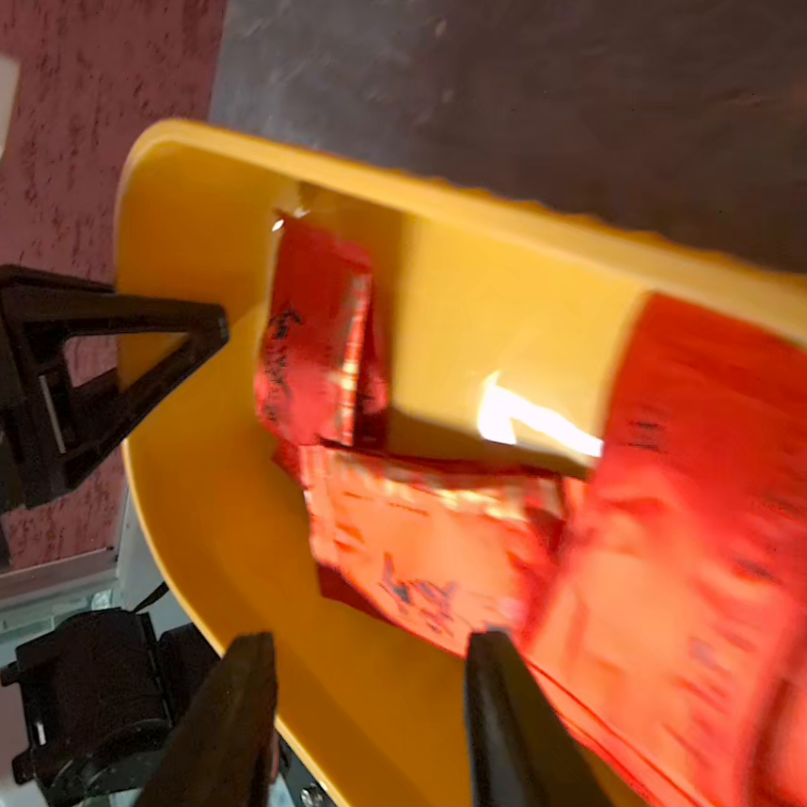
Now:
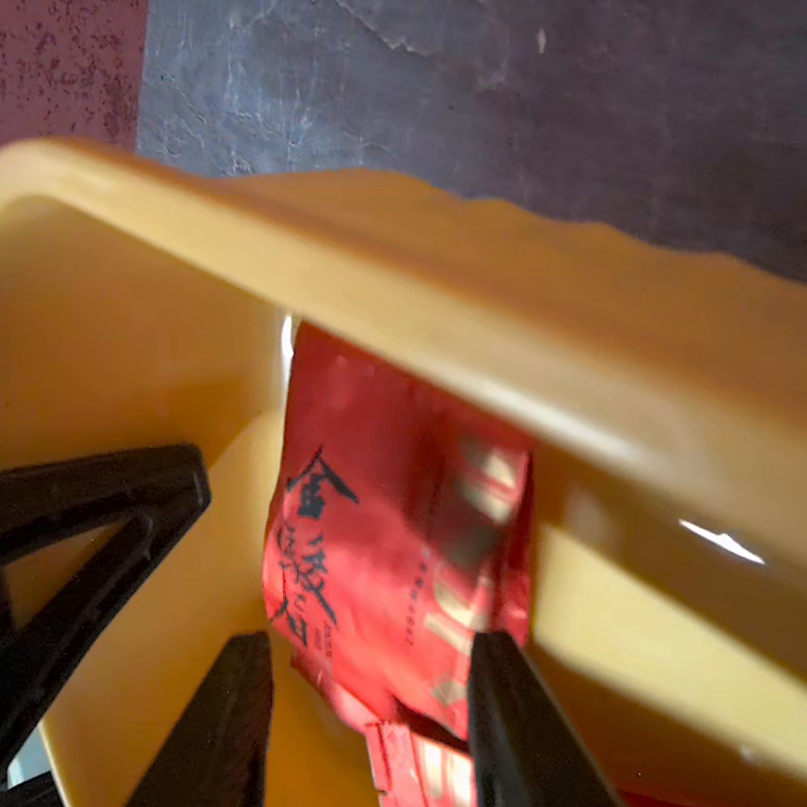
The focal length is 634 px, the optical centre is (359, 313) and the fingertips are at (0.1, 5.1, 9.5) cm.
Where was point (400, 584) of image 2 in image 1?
[320, 363]
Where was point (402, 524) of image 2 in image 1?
[322, 329]
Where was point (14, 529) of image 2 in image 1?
[134, 315]
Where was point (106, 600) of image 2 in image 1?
[169, 377]
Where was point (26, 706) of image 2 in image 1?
[124, 421]
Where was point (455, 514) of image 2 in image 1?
[345, 316]
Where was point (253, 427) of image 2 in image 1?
[254, 310]
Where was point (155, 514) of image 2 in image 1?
[200, 337]
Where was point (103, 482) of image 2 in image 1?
[178, 309]
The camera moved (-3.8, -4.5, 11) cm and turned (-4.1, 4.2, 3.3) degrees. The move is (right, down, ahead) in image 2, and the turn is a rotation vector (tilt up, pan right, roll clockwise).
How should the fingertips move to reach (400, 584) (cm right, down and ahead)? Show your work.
In image 1: (320, 363)
Lens distortion: small
Without the rotation = (320, 363) rotated by (4.1, -4.2, -3.3) degrees = (275, 321)
Shift in y = 321 - 584 = -263 px
Pixels from centre = 321 - 313 = 8 px
Depth = (focal length × move down - pixels from centre × move ahead) / shift = (634 × (-4.5) - 8 × 11) / (-263) = (-2853 - 88) / (-263) = -2941 / (-263) = 11.2 cm
Right of the camera ≈ 0.7 cm
Down from the camera ≈ 4.5 cm
From the fingertips = (right, down, depth) - fingertips = (0.7, 4.5, 11.2) - (0.1, 5.1, 9.5) = (0.6, -0.6, 1.7) cm
Between the fingers? no
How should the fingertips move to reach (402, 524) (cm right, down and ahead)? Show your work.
In image 1: (322, 329)
Lens distortion: small
Without the rotation = (322, 329) rotated by (4.1, -4.2, -3.3) degrees = (275, 287)
Shift in y = 287 - 524 = -237 px
Pixels from centre = 287 - 313 = -26 px
Depth = (focal length × move down - pixels from centre × move ahead) / shift = (634 × (-4.5) - (-26) × 11) / (-237) = (-2853 - (-286)) / (-237) = -2567 / (-237) = 10.8 cm
Right of the camera ≈ 0.7 cm
Down from the camera ≈ 3.3 cm
From the fingertips = (right, down, depth) - fingertips = (0.7, 3.3, 10.8) - (0.1, 5.1, 9.5) = (0.6, -1.8, 1.3) cm
Between the fingers? no
